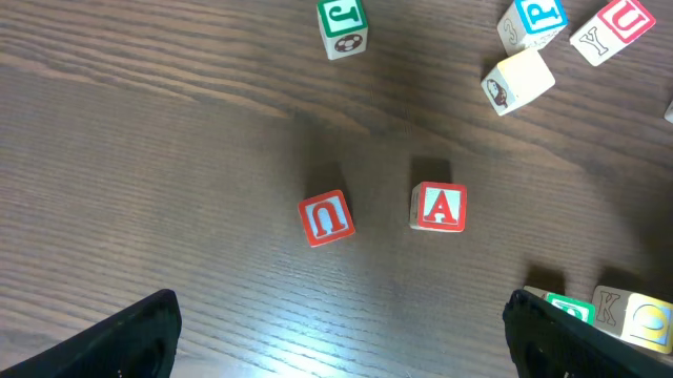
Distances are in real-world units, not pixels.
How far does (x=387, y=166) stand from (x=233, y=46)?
152mm

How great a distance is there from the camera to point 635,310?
8.16 inches

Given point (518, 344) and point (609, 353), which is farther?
point (518, 344)

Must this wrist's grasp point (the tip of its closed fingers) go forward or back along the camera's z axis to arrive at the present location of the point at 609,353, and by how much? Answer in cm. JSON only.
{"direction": "back", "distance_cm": 3.6}

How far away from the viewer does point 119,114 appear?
26.2 cm

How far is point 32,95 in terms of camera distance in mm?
265

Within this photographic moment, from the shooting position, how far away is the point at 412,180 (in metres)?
0.250

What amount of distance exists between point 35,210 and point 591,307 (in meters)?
0.390

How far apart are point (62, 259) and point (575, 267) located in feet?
1.219

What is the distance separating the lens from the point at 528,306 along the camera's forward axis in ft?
0.273

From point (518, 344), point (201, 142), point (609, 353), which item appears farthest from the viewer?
point (201, 142)

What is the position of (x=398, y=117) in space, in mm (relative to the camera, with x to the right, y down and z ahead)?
(44, -55, 257)

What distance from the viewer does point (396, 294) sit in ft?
0.788

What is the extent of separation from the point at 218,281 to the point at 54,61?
0.220 m

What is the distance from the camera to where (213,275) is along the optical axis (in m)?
0.245

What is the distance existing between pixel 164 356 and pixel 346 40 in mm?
222

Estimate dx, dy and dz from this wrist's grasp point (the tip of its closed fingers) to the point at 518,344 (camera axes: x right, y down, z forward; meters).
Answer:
(0.047, 0.006, -0.009)

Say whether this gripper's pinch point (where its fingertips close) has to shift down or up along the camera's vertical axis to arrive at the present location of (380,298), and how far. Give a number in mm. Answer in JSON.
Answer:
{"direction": "down", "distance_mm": 43}

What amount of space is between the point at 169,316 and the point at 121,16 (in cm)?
28.2

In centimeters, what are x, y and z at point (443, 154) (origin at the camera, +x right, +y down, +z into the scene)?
(7.7, -2.6, 25.2)

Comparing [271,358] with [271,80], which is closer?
[271,358]

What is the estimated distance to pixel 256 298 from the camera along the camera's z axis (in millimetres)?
242

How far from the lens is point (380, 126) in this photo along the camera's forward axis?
256 millimetres

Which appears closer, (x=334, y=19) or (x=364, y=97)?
(x=334, y=19)

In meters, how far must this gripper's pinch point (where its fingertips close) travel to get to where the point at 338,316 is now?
0.154

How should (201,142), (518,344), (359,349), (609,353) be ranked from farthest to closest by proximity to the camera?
(201,142)
(359,349)
(518,344)
(609,353)

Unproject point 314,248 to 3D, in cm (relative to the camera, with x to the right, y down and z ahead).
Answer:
(-1.7, 4.2, 24.6)
